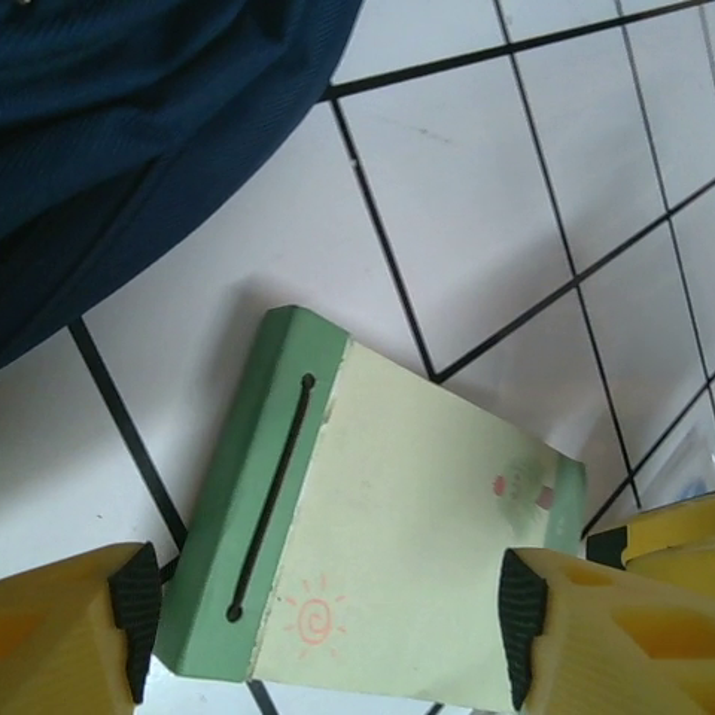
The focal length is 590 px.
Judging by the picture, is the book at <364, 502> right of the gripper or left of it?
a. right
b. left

a

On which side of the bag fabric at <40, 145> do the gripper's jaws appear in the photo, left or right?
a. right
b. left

a

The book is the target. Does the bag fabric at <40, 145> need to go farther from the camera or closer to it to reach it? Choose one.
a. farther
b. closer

a

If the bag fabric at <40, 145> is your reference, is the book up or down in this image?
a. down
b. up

a

